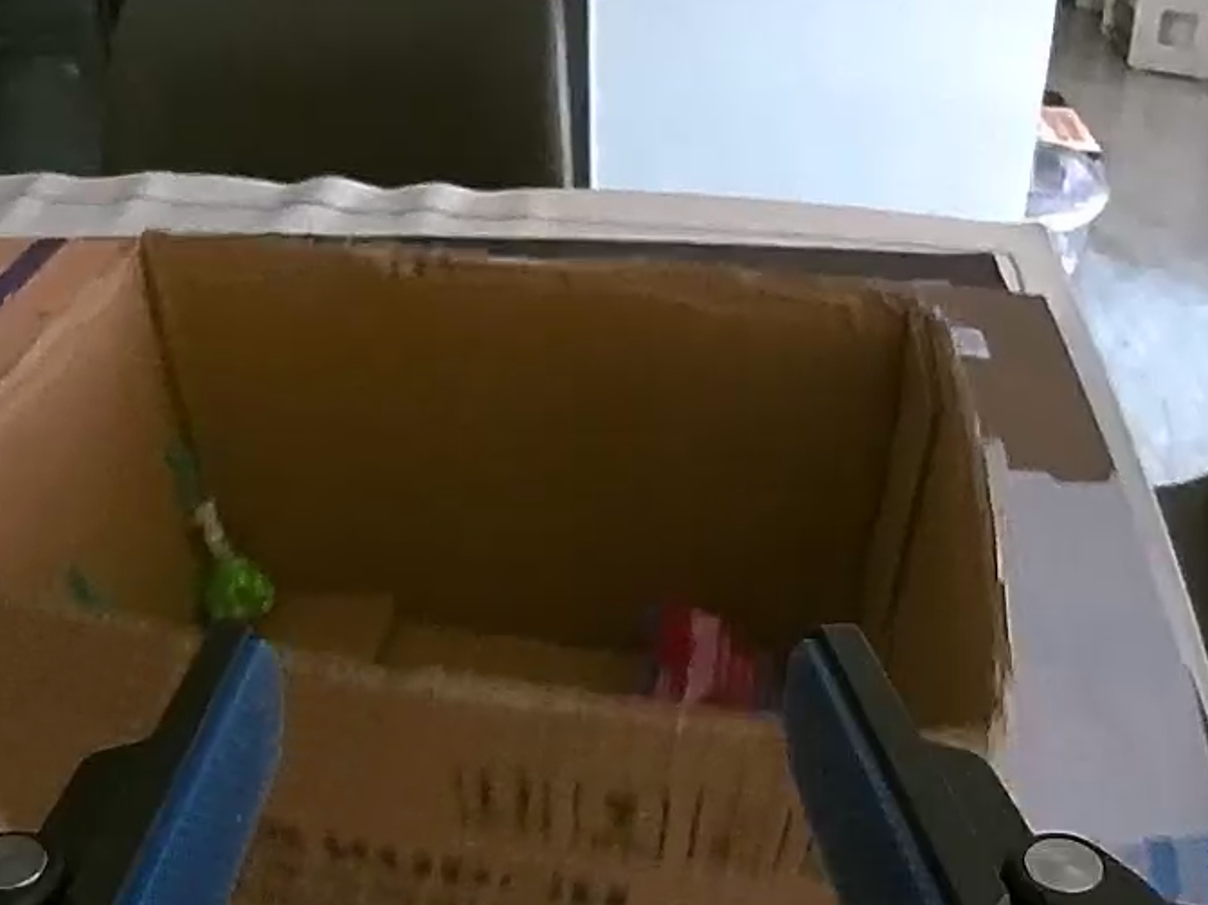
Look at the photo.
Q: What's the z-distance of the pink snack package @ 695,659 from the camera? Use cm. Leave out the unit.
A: 30.7
